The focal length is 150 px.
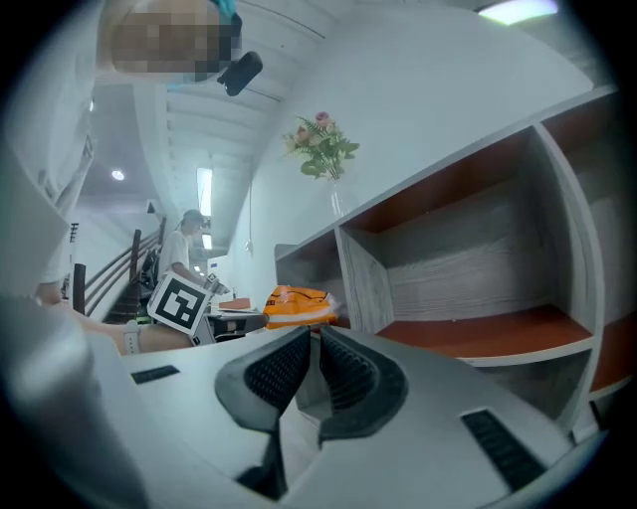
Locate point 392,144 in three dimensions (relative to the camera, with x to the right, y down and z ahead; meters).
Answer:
(0.181, -0.268, 0.295)

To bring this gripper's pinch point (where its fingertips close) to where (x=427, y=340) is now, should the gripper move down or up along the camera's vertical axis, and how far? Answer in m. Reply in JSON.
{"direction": "down", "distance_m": 0.072}

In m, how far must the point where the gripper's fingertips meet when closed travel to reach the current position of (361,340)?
0.041

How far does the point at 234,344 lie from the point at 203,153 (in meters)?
2.387

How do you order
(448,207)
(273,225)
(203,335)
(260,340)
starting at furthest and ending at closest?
(273,225) > (448,207) > (203,335) > (260,340)

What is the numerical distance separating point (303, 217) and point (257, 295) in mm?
946

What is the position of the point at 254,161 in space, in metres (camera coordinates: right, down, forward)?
(-0.784, -1.151, 1.594)

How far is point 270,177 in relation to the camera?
103.4 cm

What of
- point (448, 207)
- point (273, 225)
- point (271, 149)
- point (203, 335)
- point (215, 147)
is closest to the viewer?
point (203, 335)

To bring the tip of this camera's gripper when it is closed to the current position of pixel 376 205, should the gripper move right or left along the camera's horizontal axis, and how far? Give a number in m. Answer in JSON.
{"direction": "right", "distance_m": 0.093}

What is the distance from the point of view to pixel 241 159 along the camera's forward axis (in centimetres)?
170.5

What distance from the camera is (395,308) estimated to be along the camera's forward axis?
0.970ft

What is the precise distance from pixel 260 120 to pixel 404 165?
179.0cm

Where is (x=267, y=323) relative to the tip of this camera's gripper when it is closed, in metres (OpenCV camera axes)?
(-0.089, 0.077, 0.156)

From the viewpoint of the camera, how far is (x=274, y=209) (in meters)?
0.919

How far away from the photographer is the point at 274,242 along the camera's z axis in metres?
0.907

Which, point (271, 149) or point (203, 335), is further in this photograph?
point (271, 149)

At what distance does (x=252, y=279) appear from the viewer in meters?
1.402

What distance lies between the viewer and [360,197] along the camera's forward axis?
38.2 centimetres

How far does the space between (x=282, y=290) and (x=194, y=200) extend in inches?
122.58

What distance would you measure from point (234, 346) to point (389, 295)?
12.29 inches

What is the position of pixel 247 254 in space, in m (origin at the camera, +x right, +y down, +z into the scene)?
(-0.796, 0.001, 1.599)

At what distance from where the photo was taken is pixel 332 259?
453 millimetres

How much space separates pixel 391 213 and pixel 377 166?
185 mm

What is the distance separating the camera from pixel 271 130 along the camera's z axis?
113.4 cm

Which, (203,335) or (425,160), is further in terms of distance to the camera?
(425,160)

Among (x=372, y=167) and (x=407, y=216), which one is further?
(x=372, y=167)
